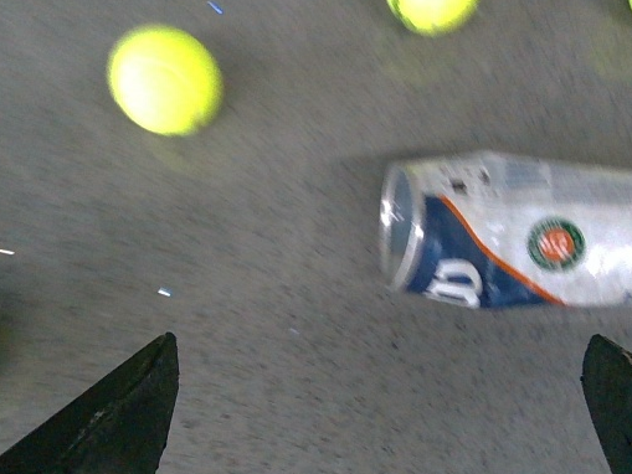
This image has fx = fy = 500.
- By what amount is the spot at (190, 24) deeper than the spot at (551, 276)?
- around 0.122 m
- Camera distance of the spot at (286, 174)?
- around 0.325 m
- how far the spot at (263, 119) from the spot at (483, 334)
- around 0.198 m
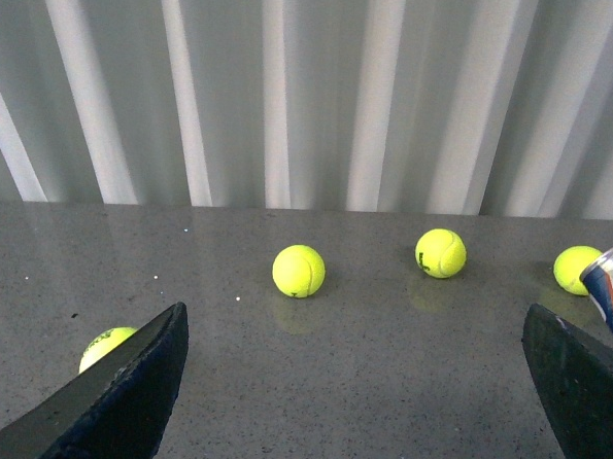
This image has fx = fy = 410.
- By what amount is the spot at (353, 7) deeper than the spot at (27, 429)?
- around 0.522 m
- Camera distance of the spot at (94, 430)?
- around 0.065 m
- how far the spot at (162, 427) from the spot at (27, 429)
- around 0.031 m
